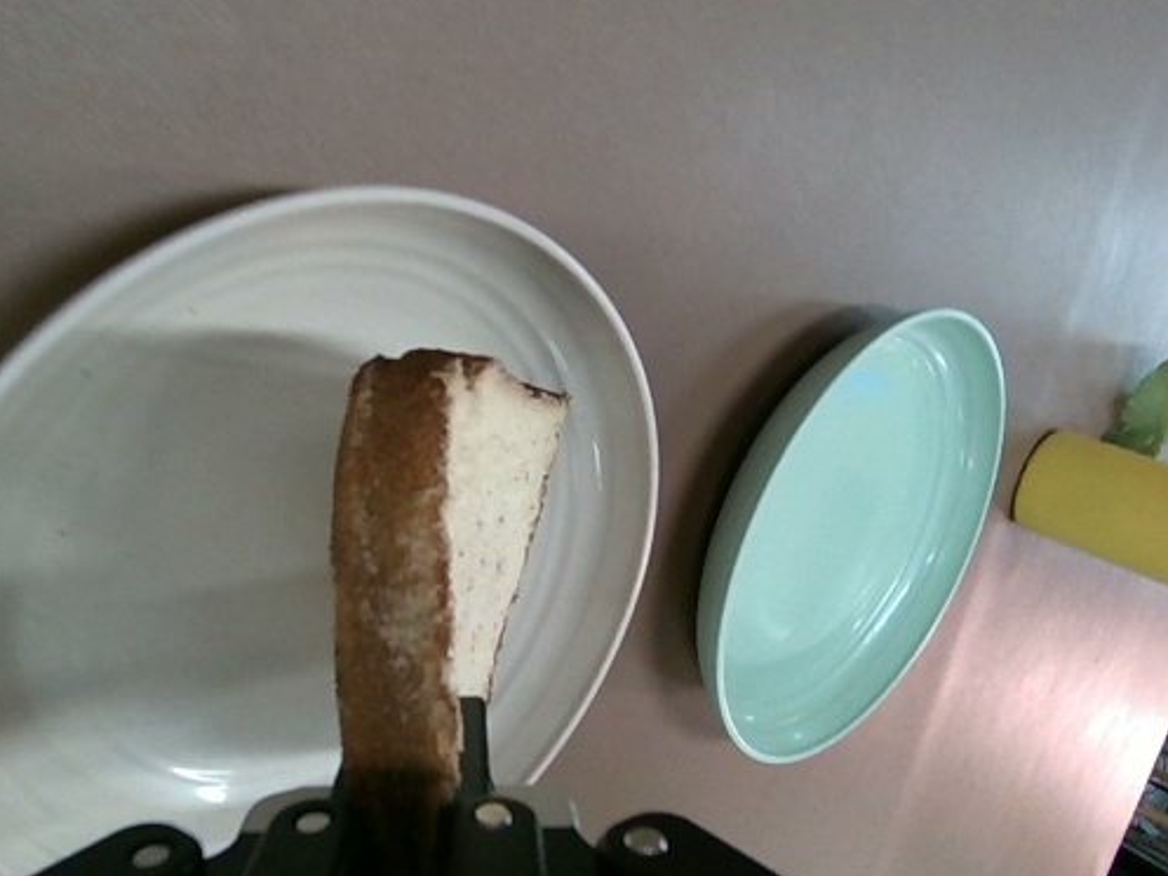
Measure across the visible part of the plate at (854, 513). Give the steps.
Real size ≈ 19.1 cm
Opposite edges: (738, 746), (956, 311)
Size in the image = √((956 - 738)² + (746 - 311)²) = 487 px
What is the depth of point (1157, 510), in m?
0.471
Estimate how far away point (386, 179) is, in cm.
21.6
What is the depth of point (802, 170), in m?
0.312
